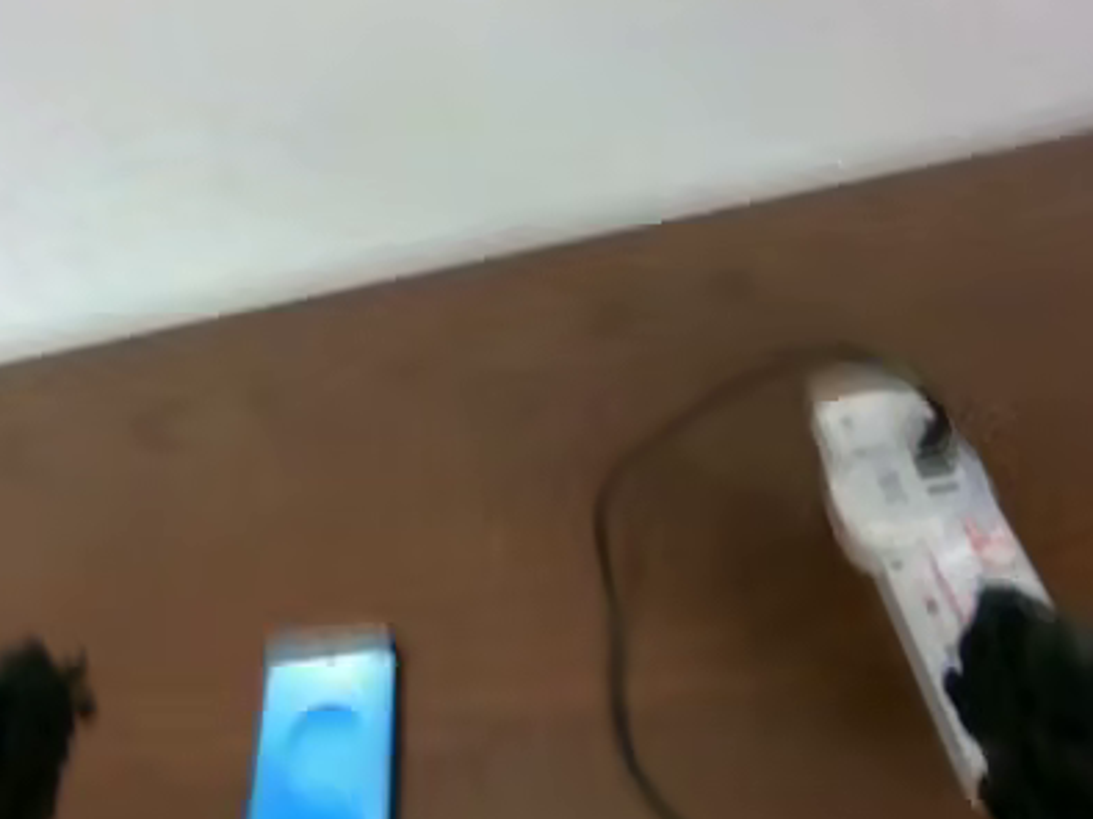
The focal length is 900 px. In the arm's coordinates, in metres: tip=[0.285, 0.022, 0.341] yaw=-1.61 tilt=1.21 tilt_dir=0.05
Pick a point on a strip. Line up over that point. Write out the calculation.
Strip: pixel (900, 535)
Where the gripper would land: below the picture
Gap right in the picture ≈ 0.132 m
Gap up in the picture ≈ 0.185 m
Picture right, in the arm's axes = (cos(yaw), sin(yaw)) = (cos(-1.61), sin(-1.61)) = (-0.039, -0.999)
Picture up, in the arm's axes = (-sin(yaw), cos(yaw)) = (0.999, -0.039)
Move = gap right × picture right + gap up × picture up = 0.132 × (-0.039, -0.999) + 0.185 × (0.999, -0.039) = (0.180, -0.139) m
New position = tip + move = (0.285, 0.022) + (0.180, -0.139) = (0.465, -0.117) m
Length of the move = √(0.180² + (-0.139)²) = 0.227 m
Lined up before the move (within 0.02 m)? 0.227 ≥ 0.02, so no
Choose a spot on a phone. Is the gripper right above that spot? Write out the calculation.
Phone: pixel (325, 748)
Where the gripper would land: below the picture
Gap right in the picture ≈ -0.149 m
Gap up in the picture ≈ 0.128 m
Picture right, in the arm's axes = (cos(yaw), sin(yaw)) = (cos(-1.61), sin(-1.61)) = (-0.039, -0.999)
Picture up, in the arm's axes = (-sin(yaw), cos(yaw)) = (0.999, -0.039)
Move = gap right × picture right + gap up × picture up = -0.149 × (-0.039, -0.999) + 0.128 × (0.999, -0.039) = (0.134, 0.144) m
New position = tip + move = (0.285, 0.022) + (0.134, 0.144) = (0.419, 0.166) m
Length of the move = √(0.134² + 0.144²) = 0.197 m
Lined up (within 0.02 m)? 0.197 ≥ 0.02, so no
